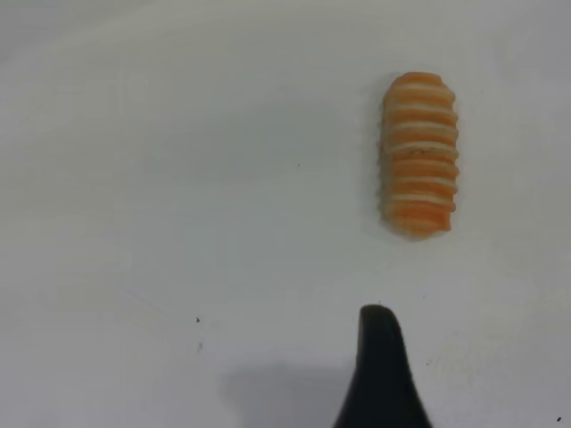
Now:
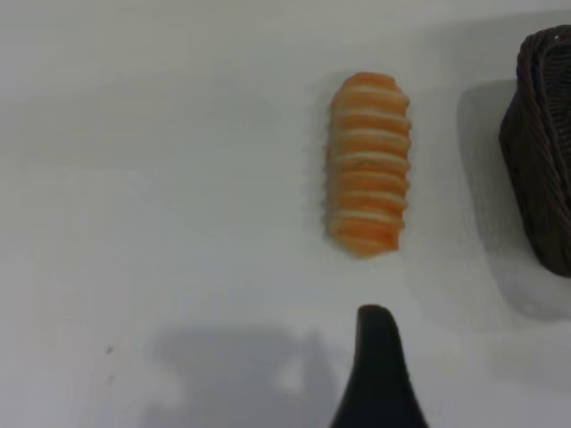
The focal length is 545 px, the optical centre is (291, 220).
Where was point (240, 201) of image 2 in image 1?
[303, 193]
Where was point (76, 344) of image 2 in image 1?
[166, 319]
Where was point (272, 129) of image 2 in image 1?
[329, 128]
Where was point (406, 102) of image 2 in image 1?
[452, 97]
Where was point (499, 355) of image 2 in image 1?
[551, 326]
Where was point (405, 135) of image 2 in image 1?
[452, 126]
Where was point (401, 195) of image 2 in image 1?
[451, 180]
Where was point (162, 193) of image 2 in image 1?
[235, 189]
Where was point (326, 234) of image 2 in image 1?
[381, 220]
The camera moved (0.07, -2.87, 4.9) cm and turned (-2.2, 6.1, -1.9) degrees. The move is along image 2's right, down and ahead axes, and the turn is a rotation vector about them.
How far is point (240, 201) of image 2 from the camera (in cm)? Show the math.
Match in image 1: (303, 193)
Lens distortion: small
Corrected for the turn = (303, 193) rotated by (2.2, -6.1, 1.9) degrees = (246, 171)
Disparity in y = 171 - 201 = -30 px
Pixels from centre = 171 - 220 = -49 px
Depth = (focal length · move down - pixels from centre · move ahead) / disparity = (545 · (-2.87) - (-49) · 4.9) / (-30) = (-1564.15 - (-240.1)) / (-30) = -1324.05 / (-30) = 44.1 cm
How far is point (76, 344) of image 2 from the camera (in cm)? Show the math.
Match in image 1: (166, 319)
Lens distortion: small
Corrected for the turn = (166, 319) rotated by (2.2, -6.1, 1.9) degrees = (101, 295)
Disparity in y = 295 - 344 = -49 px
Pixels from centre = 295 - 220 = 75 px
Depth = (focal length · move down - pixels from centre · move ahead) / disparity = (545 · (-2.87) - 75 · 4.9) / (-49) = (-1564.15 - 367.5) / (-49) = -1931.65 / (-49) = 39.4 cm
